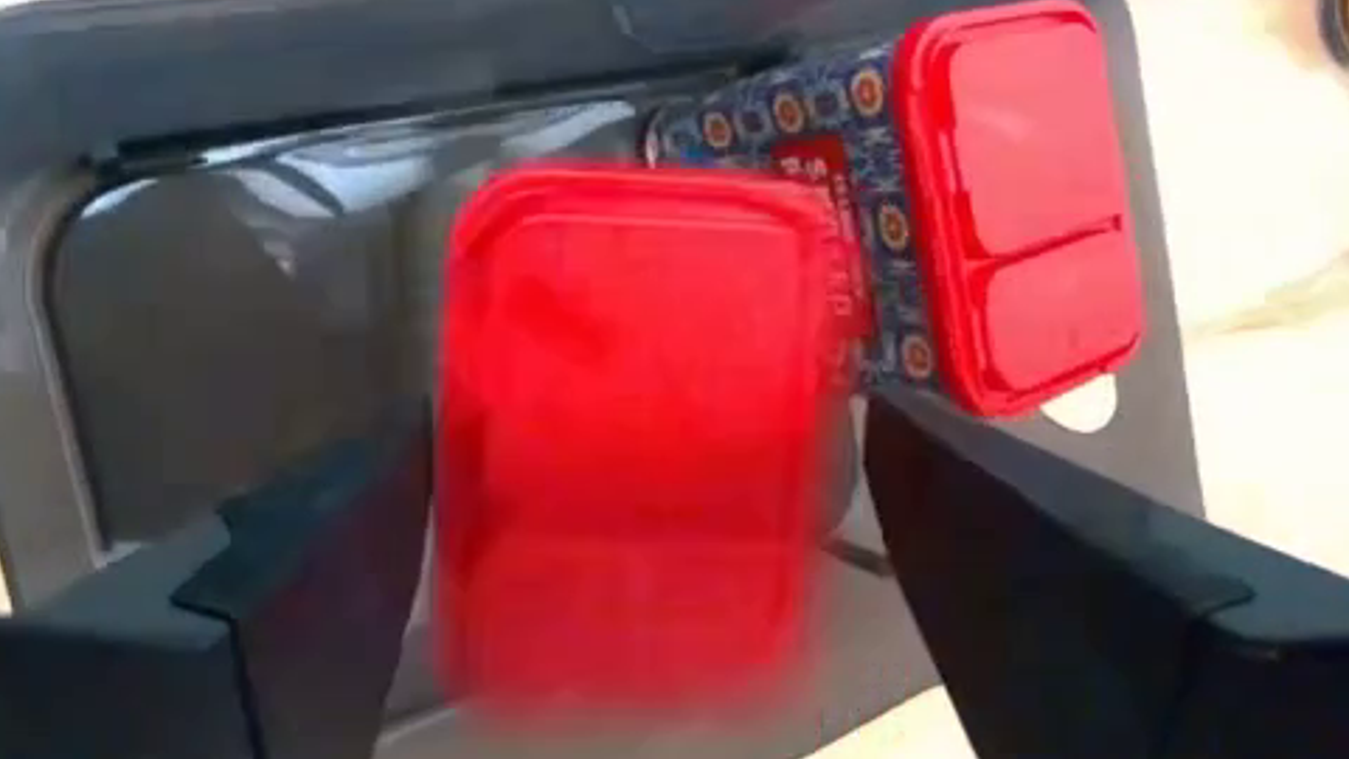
Viewed in portrait after a clockwise quarter-turn, does the red lid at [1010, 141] lie toward the bottom or top?
A: top B: bottom
=> B
In a 1x2 grid whose cells are indexed by decreasing x, which cell contains the red lid, column 0 or column 1?
A: column 1 B: column 0
=> B
